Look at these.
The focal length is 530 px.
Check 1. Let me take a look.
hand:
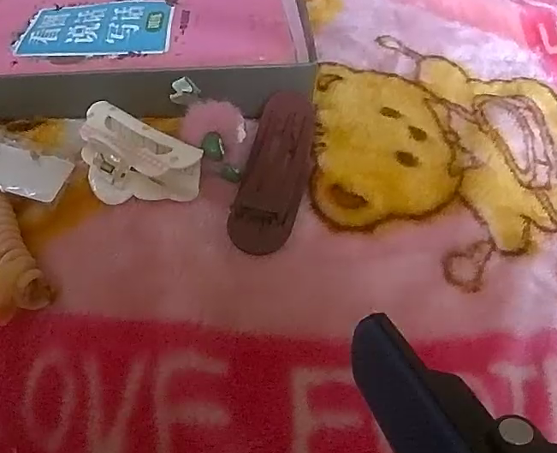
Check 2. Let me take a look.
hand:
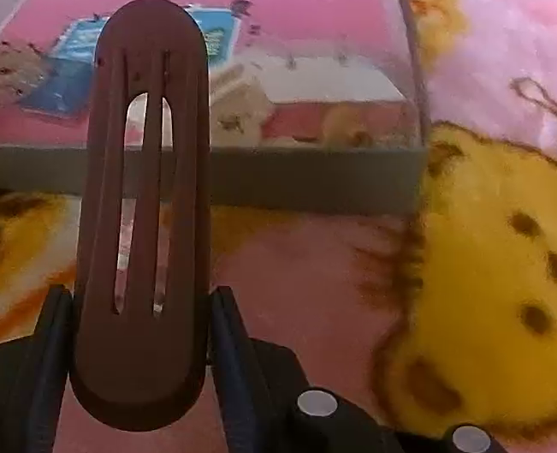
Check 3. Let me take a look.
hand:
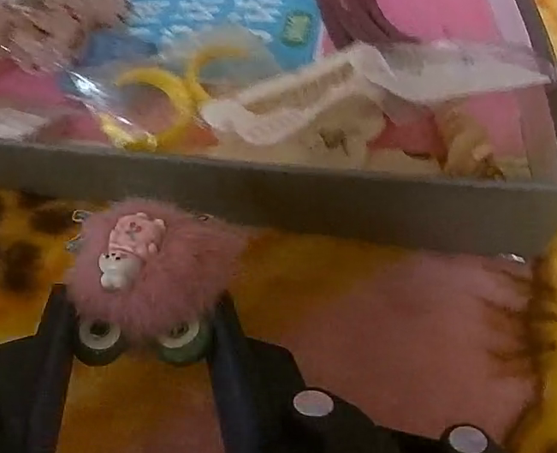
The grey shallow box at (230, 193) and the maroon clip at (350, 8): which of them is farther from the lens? the maroon clip
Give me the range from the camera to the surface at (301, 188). 16.5 cm
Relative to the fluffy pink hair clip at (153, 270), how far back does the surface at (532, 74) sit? 6.8 cm
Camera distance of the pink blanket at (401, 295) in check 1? 23.8 cm
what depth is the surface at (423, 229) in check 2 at 21.4 cm
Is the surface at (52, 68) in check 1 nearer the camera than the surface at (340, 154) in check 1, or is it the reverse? the surface at (340, 154) in check 1
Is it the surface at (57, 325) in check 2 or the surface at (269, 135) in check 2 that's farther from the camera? the surface at (269, 135) in check 2
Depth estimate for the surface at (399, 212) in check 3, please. 16.5 cm
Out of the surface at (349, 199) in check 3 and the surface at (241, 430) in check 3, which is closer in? the surface at (241, 430) in check 3
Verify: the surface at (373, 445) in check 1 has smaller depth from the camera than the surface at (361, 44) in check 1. yes
